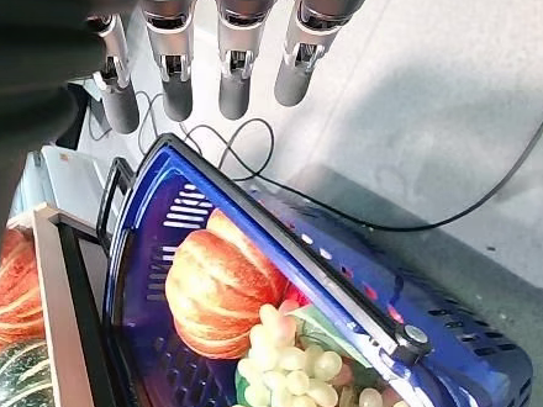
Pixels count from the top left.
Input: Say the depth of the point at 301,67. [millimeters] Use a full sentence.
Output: In this image, the depth of the point at 301,67 is roughly 169 mm.
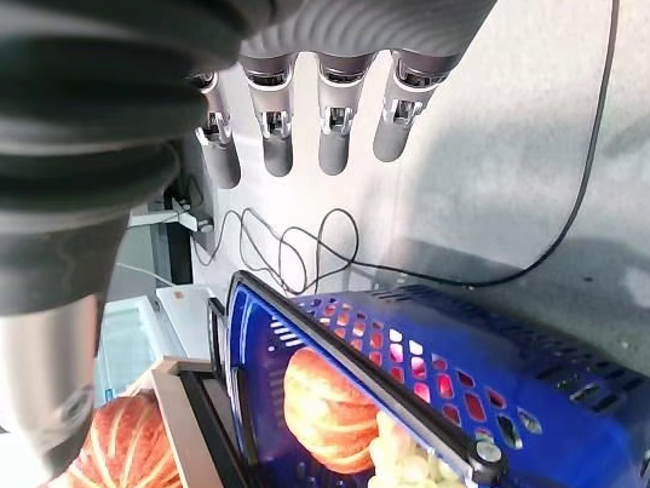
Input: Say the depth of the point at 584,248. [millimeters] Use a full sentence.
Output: In this image, the depth of the point at 584,248 is roughly 480 mm.
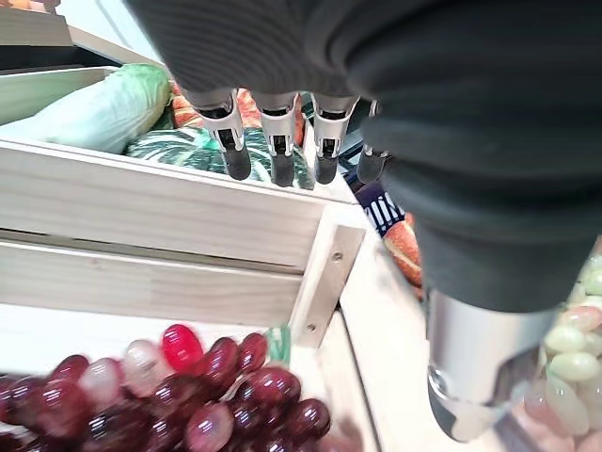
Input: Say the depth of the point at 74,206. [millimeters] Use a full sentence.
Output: In this image, the depth of the point at 74,206 is roughly 216 mm.
